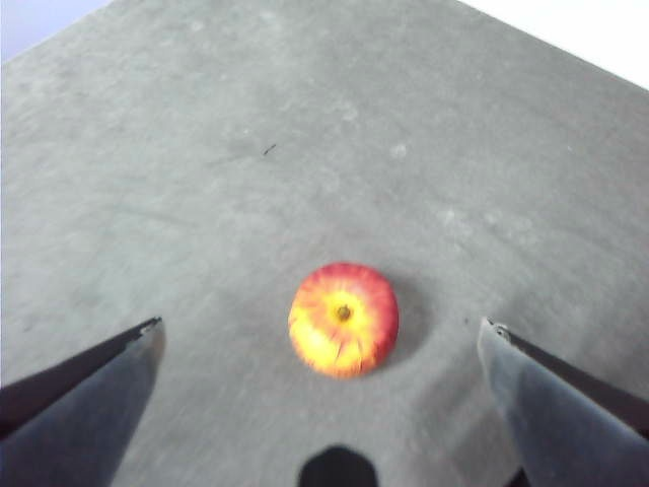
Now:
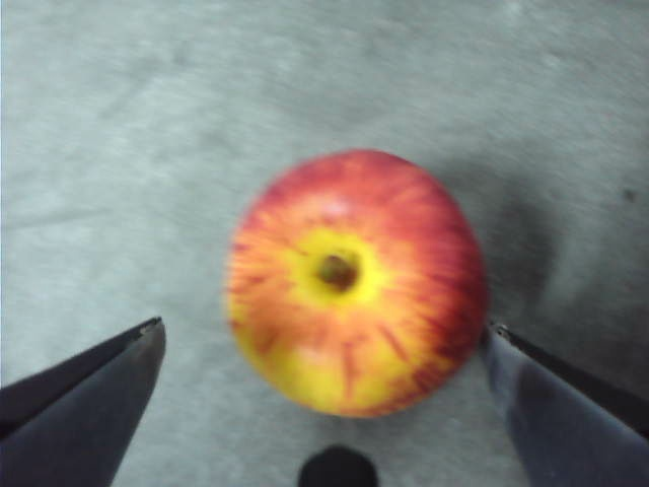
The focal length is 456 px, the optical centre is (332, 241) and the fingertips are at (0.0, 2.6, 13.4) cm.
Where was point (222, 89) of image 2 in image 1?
[289, 184]
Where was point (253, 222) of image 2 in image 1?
[315, 280]
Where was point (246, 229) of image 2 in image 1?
[312, 282]
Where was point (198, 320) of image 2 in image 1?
[239, 308]
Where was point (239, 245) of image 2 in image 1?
[307, 288]
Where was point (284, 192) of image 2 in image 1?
[332, 271]
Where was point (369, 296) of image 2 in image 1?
[355, 326]
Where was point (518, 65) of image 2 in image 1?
[442, 242]
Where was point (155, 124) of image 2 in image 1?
[240, 186]
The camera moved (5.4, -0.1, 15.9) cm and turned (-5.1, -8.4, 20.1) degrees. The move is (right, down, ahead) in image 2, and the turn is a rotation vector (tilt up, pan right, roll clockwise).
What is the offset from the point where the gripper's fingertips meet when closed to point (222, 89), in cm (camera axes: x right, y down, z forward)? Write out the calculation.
In image 1: (289, 184)
Lens distortion: small
Corrected for the turn = (289, 184) rotated by (5.1, 8.4, -20.1) degrees = (330, 150)
Parallax in x = 330 − 222 = 108 px
Pixels from centre = 330 − 332 = -2 px
Depth = (focal length × move right − pixels from centre × move ahead) ÷ parallax = (456 × 5.4 − (-2) × 15.9) ÷ 108 = (2462.4 − (-31.8)) ÷ 108 = 2494.2 ÷ 108 = 23.1 cm
Right of the camera = (x − centre x) × depth ÷ focal length = (222 − 332) × 23.1 ÷ 456 = -5.6 cm
Down from the camera = (y − centre y) × depth ÷ focal length = (89 − 241) × 23.1 ÷ 456 = -7.7 cm
Offset = (right, down, depth) − fingertips = (-5.6, -7.7, 23.1) − (0.0, 2.6, 13.4) = (-5.6, -10.3, 9.7) cm
Between the fingers? no
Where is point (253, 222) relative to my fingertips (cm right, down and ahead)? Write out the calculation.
In image 1: (315, 280)
Lens distortion: small
Corrected for the turn = (315, 280) rotated by (5.1, 8.4, -20.1) degrees = (388, 232)
Parallax in x = 388 − 253 = 135 px
Pixels from centre = 388 − 332 = 56 px
Depth = (focal length × move right − pixels from centre × move ahead) ÷ parallax = (456 × 5.4 − 56 × 15.9) ÷ 135 = (2462.4 − 890.4) ÷ 135 = 1572 ÷ 135 = 11.6 cm
Right of the camera = (x − centre x) × depth ÷ focal length = (253 − 332) × 11.6 ÷ 456 = -2.0 cm
Down from the camera = (y − centre y) × depth ÷ focal length = (222 − 241) × 11.6 ÷ 456 = -0.5 cm
Offset = (right, down, depth) − fingertips = (-2.0, -0.5, 11.6) − (0.0, 2.6, 13.4) = (-2.0, -3.1, -1.8) cm
Between the fingers? no
